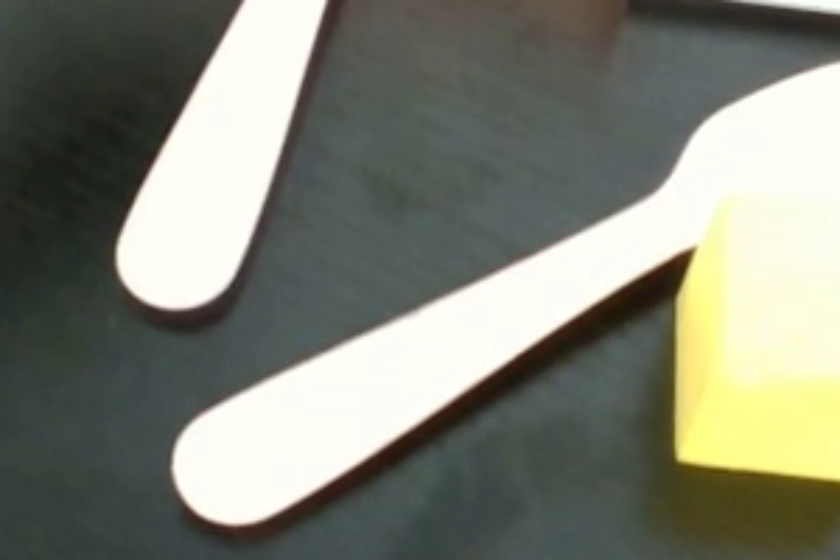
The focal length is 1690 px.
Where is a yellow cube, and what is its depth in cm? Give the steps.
Location: (810, 295)
Endpoints: (802, 477), (813, 203)
Apparent span = sqrt((813 - 802)^2 + (477 - 203)^2) = 274 px
Real span: about 4.8 cm
Distance = focal length * real span / apparent span = 1690 * 4.8 / 274 = 29.6 cm
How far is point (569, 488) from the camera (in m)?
0.299
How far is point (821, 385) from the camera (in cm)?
27.3
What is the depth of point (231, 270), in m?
0.312
